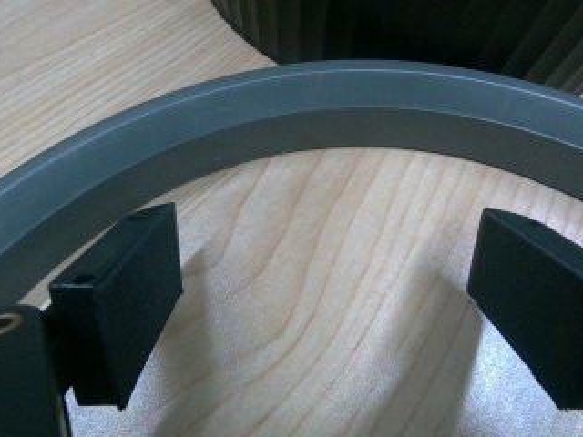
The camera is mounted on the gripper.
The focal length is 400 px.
Where along the depth axis is the spot at <407, 95>, counting from the camera? [inches] ~4.2 inches.
Calculate the distance from the spot at <445, 142> to the spot at <208, 62>. [inches] ~3.4 inches.
How far is the spot at <305, 208> from where the picture was taken? [inches] ~4.5 inches.
Find the distance between the spot at <445, 142> and the camera. [inches] ~4.7 inches.
Estimate how far from the lens the spot at <576, 188> is. [inches] ~4.5 inches.
The spot at <146, 405> and the spot at <281, 44>: which is further from the camera? The spot at <281, 44>.
